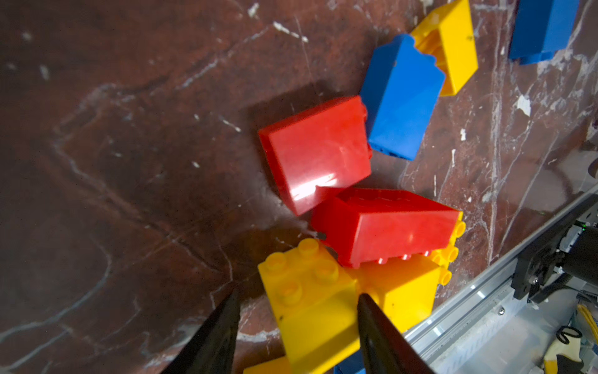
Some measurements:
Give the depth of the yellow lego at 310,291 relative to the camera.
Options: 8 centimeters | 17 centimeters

8 centimeters

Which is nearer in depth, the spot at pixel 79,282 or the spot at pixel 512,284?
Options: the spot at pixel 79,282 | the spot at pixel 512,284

the spot at pixel 79,282

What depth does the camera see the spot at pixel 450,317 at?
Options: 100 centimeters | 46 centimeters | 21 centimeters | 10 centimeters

21 centimeters

